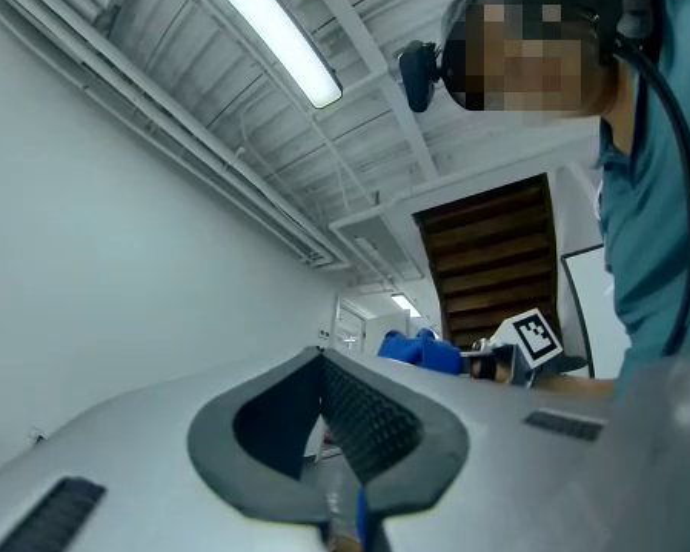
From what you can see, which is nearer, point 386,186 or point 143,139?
point 143,139

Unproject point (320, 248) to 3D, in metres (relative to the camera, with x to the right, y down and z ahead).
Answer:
(-0.266, -0.298, 2.500)

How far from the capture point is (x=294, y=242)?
2494mm

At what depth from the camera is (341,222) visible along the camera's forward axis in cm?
214.1

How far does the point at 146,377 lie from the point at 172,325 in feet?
1.32

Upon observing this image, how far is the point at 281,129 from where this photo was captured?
1.57 metres

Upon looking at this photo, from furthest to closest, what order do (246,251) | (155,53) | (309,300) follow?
(309,300)
(246,251)
(155,53)

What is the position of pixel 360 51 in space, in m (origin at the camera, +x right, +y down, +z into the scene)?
(0.118, -1.190, 0.903)

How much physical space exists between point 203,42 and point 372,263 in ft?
8.84

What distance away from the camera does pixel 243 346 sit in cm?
189.9

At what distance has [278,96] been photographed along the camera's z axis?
1.30 m

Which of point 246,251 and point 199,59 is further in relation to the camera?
point 246,251

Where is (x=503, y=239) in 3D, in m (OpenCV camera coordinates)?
(1.605, -0.321, 2.130)

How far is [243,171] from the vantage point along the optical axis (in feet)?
4.99

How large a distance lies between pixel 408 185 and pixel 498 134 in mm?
897

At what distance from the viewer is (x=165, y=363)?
1.31m

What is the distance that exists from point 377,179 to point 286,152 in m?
0.86

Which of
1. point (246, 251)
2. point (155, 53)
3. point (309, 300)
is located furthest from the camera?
point (309, 300)

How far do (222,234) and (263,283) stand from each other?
2.049 feet

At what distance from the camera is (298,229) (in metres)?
2.20

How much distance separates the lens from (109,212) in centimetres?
104.8

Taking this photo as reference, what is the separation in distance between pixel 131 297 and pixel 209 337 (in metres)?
0.66

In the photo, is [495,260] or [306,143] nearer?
[306,143]
